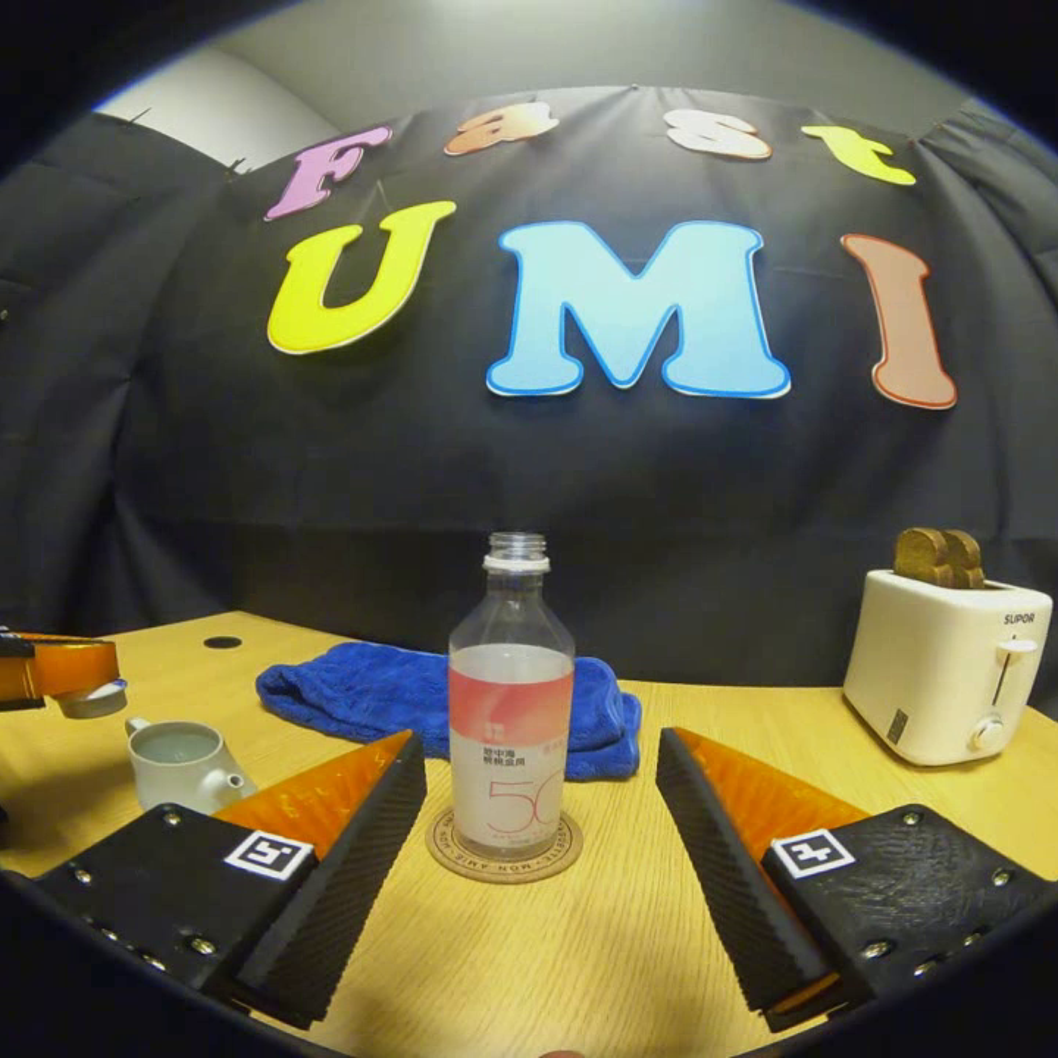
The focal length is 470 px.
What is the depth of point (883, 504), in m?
0.429
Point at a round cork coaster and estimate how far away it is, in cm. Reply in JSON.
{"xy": [501, 872], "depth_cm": 18.2}
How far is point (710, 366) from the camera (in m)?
0.477
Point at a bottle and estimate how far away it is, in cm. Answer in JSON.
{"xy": [509, 648], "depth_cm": 18.5}
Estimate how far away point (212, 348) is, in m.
0.678
